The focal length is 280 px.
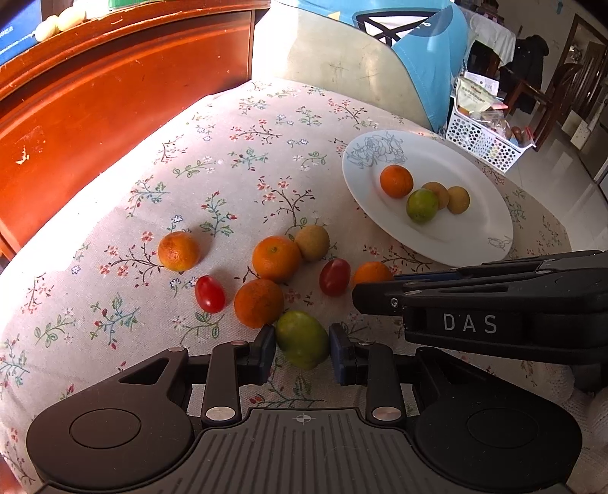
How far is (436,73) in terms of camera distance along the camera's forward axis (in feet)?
0.969

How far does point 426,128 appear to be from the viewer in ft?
1.209

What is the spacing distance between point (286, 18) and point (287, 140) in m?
0.241

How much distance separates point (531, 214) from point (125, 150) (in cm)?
54.4

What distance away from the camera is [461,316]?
7.9cm

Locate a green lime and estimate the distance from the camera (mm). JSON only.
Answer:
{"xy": [302, 338], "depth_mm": 143}

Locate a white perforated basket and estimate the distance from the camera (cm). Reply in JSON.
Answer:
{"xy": [482, 140], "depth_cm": 99.4}

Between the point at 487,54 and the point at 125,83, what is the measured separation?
2.653 m

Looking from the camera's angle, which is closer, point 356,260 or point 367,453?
point 367,453

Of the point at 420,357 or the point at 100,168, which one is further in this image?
the point at 100,168

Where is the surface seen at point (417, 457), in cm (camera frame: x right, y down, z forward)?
(2.3, 4.0, 4.4)

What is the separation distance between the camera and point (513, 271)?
126 mm

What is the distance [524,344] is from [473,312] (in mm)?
20

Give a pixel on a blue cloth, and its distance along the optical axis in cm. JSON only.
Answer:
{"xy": [429, 49], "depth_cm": 27.3}

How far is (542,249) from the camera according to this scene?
0.269 meters

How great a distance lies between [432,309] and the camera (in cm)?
8.9

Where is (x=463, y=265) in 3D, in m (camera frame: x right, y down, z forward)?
(0.134, 0.002, 0.214)

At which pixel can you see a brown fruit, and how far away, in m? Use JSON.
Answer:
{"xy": [312, 242], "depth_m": 0.203}

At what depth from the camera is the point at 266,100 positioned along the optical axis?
35.7 centimetres

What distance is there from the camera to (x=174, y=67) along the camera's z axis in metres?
0.265

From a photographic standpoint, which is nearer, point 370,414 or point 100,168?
point 370,414
